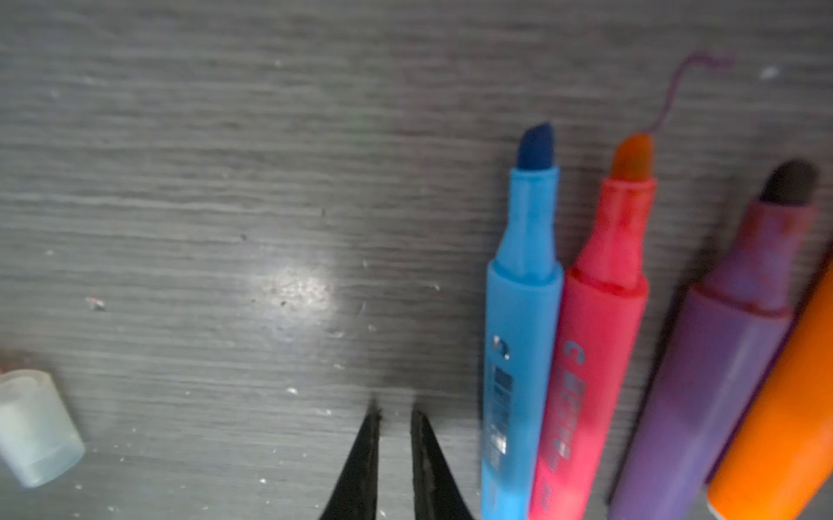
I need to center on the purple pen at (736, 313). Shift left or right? Right.
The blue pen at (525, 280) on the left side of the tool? No.
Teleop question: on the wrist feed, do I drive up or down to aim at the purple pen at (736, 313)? Up.
